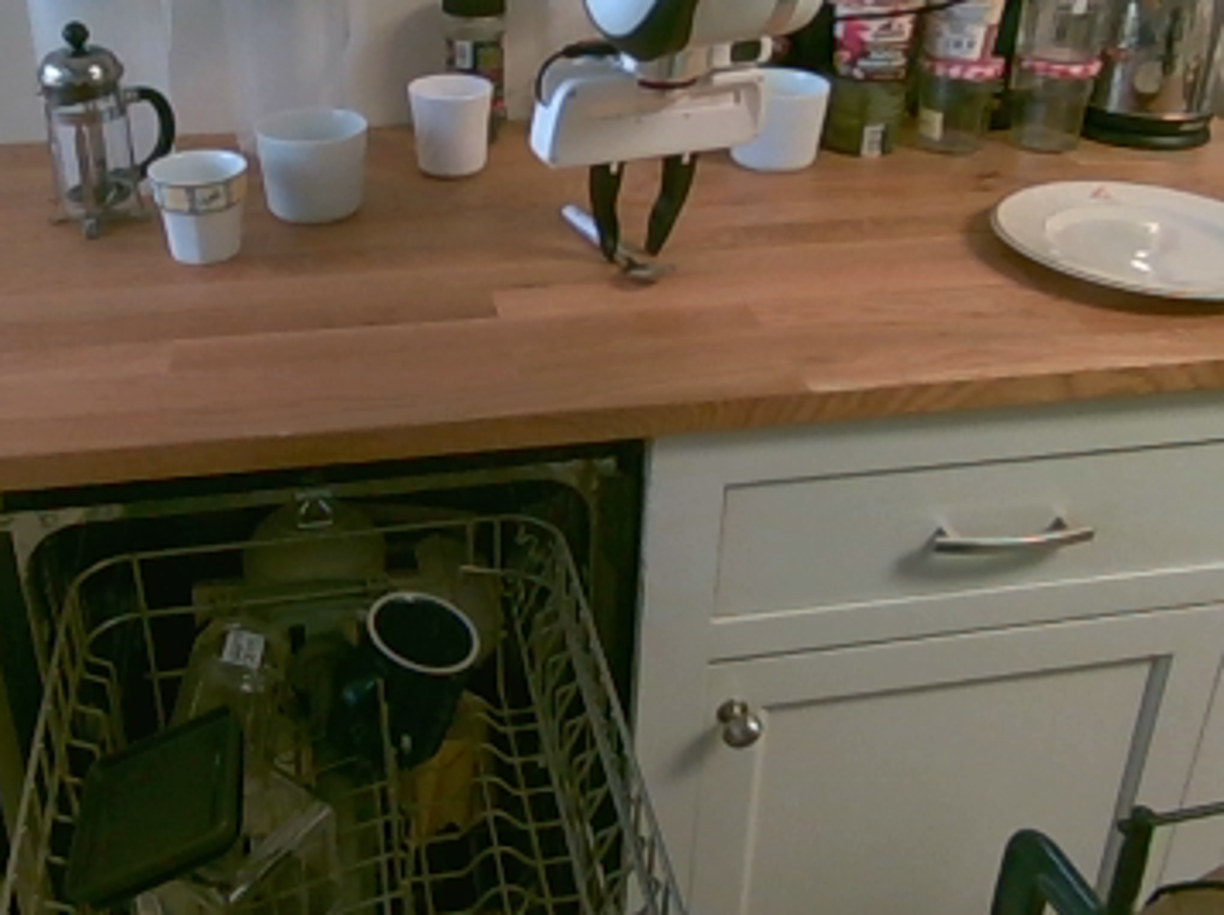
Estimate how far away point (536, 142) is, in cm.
107.1
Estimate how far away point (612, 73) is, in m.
1.05
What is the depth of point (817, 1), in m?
0.95
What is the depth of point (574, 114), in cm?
105.3
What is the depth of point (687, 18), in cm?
88.6
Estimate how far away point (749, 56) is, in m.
1.07
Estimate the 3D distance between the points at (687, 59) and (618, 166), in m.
0.11
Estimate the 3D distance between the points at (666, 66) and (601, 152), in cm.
8.8
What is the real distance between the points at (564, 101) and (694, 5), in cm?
18.7
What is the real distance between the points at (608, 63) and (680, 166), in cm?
11.8
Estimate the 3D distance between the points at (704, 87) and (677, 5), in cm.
22.2
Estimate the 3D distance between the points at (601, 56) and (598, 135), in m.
0.06
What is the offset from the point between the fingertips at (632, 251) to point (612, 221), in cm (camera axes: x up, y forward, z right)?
2.4, -3.9, -2.1
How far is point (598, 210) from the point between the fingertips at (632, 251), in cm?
5.8
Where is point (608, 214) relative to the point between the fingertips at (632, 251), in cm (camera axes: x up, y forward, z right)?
3.0, -4.4, -2.4
